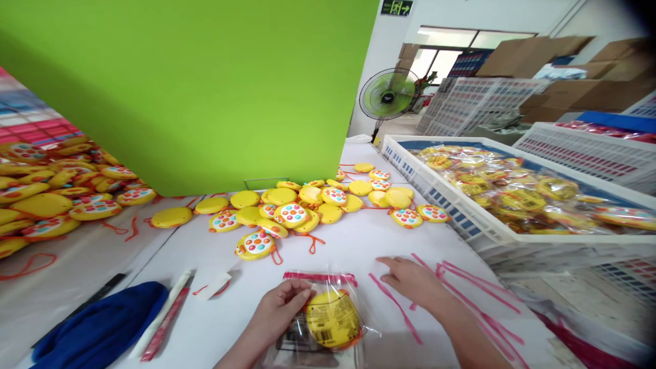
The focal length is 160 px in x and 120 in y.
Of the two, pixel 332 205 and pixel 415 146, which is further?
pixel 415 146

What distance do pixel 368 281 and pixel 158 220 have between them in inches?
22.31

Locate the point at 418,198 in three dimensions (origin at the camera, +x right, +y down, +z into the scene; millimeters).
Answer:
(338, 69, 634)

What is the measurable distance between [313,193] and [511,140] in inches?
109.07

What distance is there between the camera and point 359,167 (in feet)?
2.53

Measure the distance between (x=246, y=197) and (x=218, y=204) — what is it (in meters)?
0.08

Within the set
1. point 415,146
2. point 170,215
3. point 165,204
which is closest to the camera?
point 170,215

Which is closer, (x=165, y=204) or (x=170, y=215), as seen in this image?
(x=170, y=215)

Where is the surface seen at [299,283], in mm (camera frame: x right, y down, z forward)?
(-56, 253, 305)

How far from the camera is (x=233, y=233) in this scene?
0.42 m

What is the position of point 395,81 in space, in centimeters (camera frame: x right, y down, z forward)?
(54.2, -110.6, 136.2)

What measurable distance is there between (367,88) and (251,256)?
1.77m

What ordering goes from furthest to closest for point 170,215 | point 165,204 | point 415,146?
point 415,146 → point 165,204 → point 170,215

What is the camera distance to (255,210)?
0.45m

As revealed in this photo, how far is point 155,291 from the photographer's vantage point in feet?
0.95

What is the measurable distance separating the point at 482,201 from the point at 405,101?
1.47 metres

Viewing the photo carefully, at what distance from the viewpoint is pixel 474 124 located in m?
2.56

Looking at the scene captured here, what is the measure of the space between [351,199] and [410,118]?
560.0 cm

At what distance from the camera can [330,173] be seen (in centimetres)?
59.5

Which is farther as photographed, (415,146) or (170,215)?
(415,146)

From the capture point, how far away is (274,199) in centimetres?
48.6

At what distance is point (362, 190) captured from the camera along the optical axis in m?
0.60

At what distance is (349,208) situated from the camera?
1.707 ft
